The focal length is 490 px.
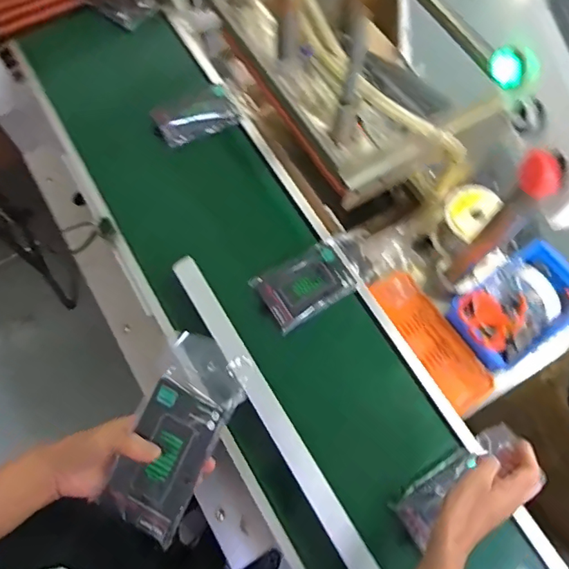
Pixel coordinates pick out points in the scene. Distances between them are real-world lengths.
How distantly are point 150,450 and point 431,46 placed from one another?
5.856 feet

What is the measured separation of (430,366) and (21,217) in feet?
4.035

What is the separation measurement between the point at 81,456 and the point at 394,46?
1413mm

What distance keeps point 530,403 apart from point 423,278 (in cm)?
41.7

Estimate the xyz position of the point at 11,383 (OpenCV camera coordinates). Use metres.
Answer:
(-0.852, 0.308, 1.533)

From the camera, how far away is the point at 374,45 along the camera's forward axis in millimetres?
1399

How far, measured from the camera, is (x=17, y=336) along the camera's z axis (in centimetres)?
153.9

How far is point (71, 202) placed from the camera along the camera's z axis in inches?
34.37

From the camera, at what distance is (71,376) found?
1.598 m

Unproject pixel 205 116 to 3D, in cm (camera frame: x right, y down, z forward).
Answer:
(-13.2, -28.0, 81.7)

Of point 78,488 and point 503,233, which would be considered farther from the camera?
point 503,233

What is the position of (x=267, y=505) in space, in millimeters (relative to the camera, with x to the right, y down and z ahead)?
(-22, 279, 621)

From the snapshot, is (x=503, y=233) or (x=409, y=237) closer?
(x=503, y=233)

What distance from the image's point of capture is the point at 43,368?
1574mm

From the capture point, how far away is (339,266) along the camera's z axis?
0.739 m

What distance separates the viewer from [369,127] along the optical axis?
0.821 metres

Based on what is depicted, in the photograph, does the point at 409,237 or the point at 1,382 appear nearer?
the point at 409,237

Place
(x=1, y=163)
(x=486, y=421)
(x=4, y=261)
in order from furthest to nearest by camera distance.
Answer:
(x=4, y=261), (x=1, y=163), (x=486, y=421)

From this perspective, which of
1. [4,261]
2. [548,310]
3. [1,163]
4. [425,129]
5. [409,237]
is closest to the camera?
[425,129]

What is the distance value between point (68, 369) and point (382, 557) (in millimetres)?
1290

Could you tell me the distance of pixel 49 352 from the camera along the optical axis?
157.8 centimetres

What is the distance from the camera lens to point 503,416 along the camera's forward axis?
1064mm

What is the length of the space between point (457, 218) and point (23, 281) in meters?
1.264
